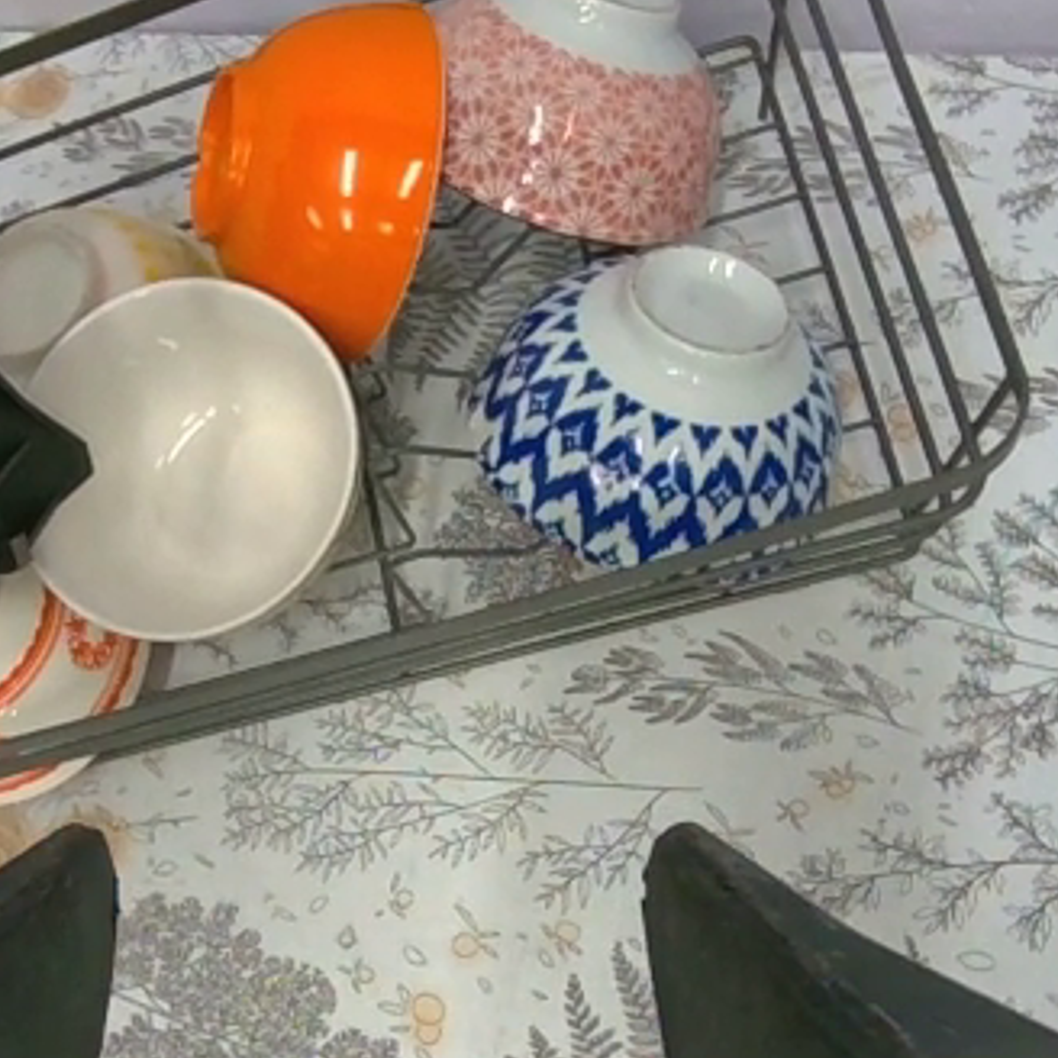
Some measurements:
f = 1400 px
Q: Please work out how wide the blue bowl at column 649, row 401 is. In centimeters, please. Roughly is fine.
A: About 10 cm.
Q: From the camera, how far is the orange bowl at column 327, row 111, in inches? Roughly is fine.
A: About 16 in.
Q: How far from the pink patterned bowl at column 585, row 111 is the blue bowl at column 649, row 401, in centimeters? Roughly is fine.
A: About 10 cm.
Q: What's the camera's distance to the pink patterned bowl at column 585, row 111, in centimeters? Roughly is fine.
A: About 41 cm.
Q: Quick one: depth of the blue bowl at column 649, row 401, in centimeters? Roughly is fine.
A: About 38 cm.
